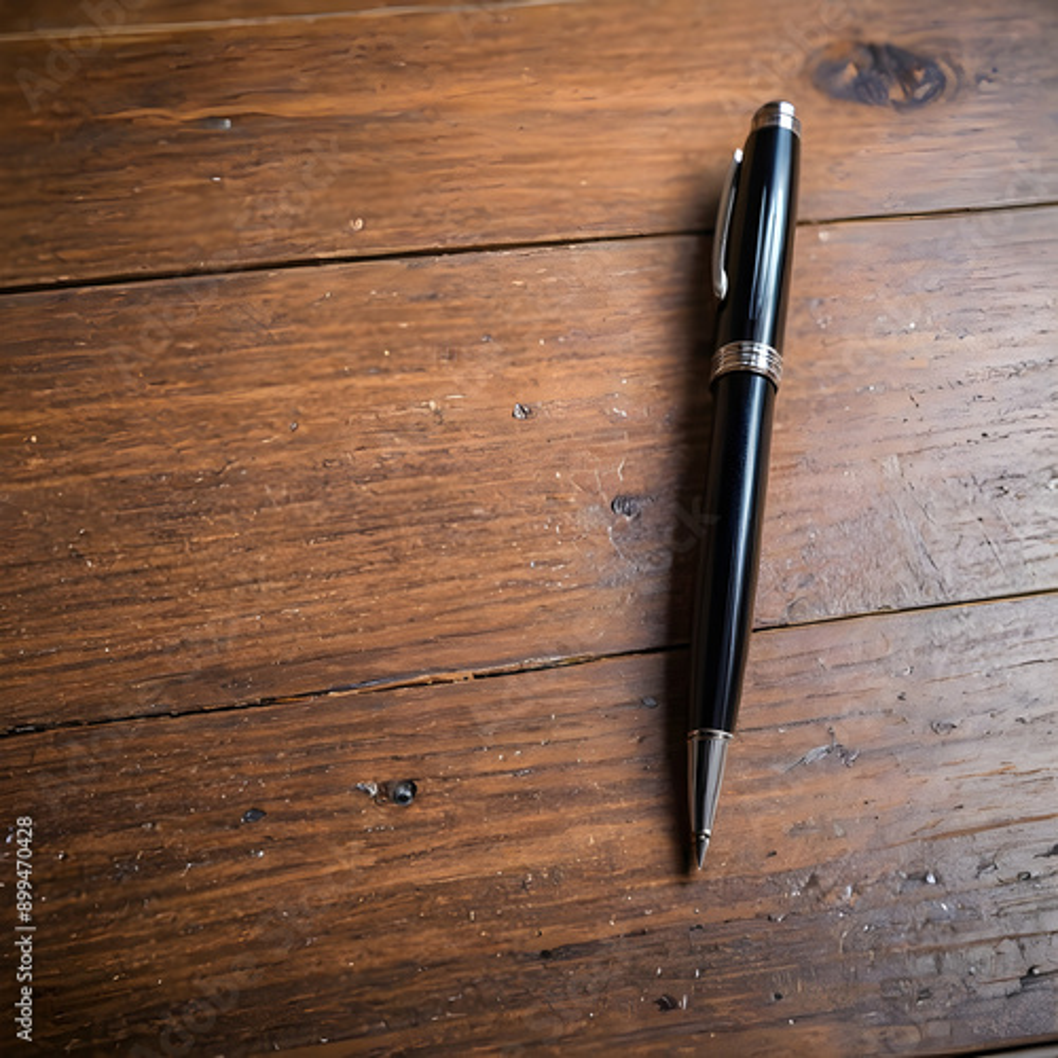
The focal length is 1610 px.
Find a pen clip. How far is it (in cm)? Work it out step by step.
Pixel: (724, 227)
Endpoints: (718, 299), (737, 151)
Size in the image = sqrt((737 - 718)^2 + (299 - 151)^2) = 149 px
Actual size: about 2.8 cm
Distance = focal length * actual size / size in the image = 1610 * 2.8 / 149 = 30.3 cm
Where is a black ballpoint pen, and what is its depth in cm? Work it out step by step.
Pixel: (739, 432)
Endpoints: (701, 864), (777, 102)
Size in the image = sqrt((777 - 701)^2 + (864 - 102)^2) = 766 px
Actual size: about 13.6 cm
Distance = focal length * actual size / size in the image = 1610 * 13.6 / 766 = 28.6 cm
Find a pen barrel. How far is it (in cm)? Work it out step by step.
Pixel: (728, 544)
Endpoints: (712, 726), (745, 371)
Size in the image = sqrt((745 - 712)^2 + (726 - 371)^2) = 357 px
Actual size: about 6.2 cm
Distance = focal length * actual size / size in the image = 1610 * 6.2 / 357 = 28.0 cm
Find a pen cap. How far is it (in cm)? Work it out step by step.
Pixel: (762, 231)
Endpoints: (750, 339), (777, 102)
Size in the image = sqrt((777 - 750)^2 + (339 - 102)^2) = 239 px
Actual size: about 4.4 cm
Distance = focal length * actual size / size in the image = 1610 * 4.4 / 239 = 29.6 cm
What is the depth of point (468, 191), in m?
0.31
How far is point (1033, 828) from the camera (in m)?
0.28
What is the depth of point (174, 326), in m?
0.30
